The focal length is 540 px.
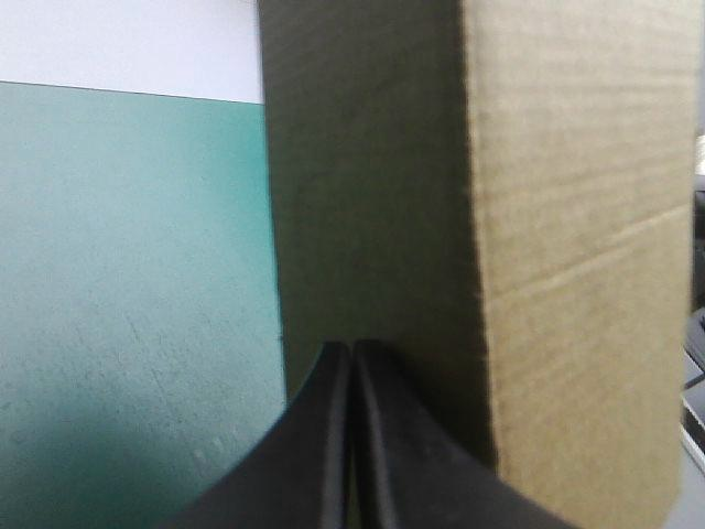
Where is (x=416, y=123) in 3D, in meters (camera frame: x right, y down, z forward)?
(0.013, -0.021, 0.102)

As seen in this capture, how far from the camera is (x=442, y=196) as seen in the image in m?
0.099

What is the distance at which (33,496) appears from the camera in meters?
0.332

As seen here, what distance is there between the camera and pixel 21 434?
1.139 feet

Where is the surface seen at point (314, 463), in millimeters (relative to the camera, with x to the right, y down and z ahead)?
(-4, 30, 72)

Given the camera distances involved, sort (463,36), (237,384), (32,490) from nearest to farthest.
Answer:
1. (463,36)
2. (32,490)
3. (237,384)

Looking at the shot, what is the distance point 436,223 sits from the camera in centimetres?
10.0

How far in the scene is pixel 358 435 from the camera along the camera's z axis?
10.0cm

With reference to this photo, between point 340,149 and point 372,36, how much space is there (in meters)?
0.025

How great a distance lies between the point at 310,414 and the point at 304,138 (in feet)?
0.243

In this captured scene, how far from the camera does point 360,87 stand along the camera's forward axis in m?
0.115

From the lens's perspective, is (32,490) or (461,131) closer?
(461,131)

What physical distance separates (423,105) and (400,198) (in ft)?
0.062

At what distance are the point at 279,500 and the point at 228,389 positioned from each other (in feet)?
1.430

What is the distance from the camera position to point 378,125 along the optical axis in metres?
0.111

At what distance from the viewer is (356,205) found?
12.1cm

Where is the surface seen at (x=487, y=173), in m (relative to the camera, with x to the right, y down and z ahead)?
(0.024, -0.011, 0.094)

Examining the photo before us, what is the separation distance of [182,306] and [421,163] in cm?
43.7

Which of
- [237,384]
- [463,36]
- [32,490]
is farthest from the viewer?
[237,384]

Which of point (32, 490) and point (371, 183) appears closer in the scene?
point (371, 183)

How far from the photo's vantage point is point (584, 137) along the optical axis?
0.113 m

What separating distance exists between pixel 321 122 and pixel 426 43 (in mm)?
39
